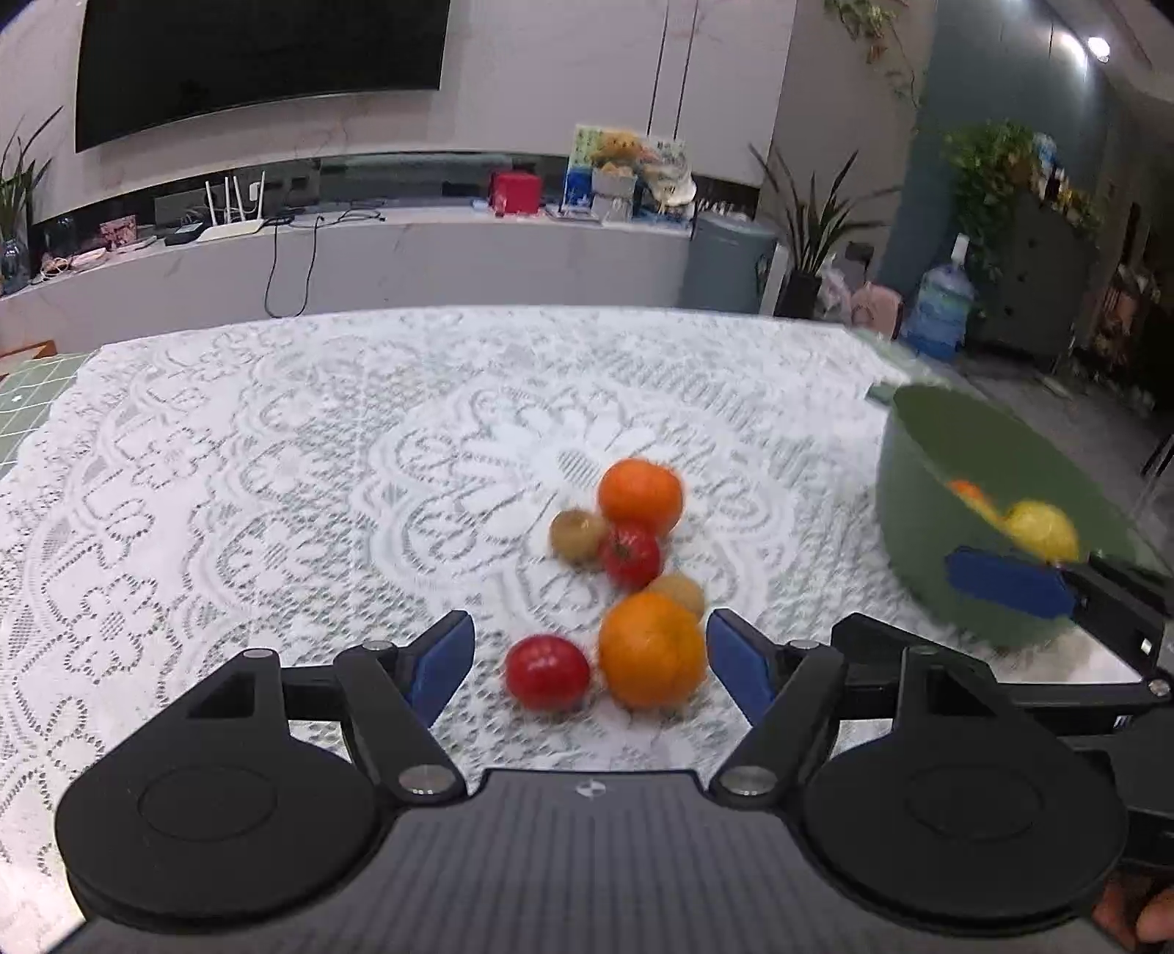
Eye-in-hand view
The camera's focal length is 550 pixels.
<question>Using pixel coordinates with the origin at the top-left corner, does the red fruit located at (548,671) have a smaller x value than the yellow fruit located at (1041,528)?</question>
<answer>Yes</answer>
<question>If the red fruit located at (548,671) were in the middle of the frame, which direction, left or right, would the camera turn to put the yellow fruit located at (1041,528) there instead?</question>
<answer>Right</answer>
